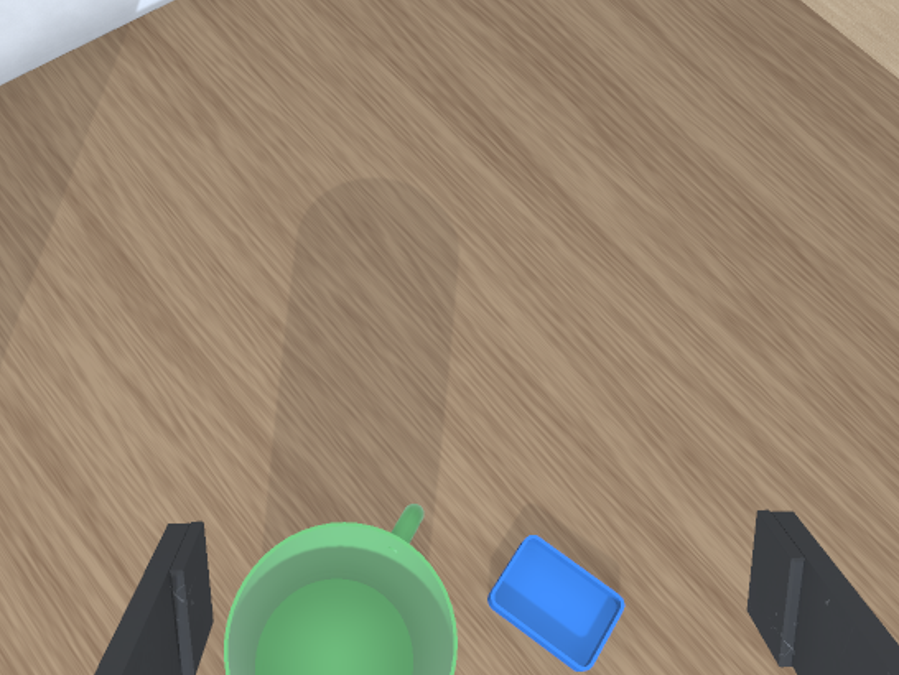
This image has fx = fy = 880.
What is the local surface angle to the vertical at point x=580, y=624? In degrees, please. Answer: roughly 90 degrees
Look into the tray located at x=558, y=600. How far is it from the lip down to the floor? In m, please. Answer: roughly 0.008 meters
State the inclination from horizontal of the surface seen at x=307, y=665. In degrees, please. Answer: roughly 0 degrees
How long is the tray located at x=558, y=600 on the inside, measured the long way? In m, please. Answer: roughly 0.062 meters
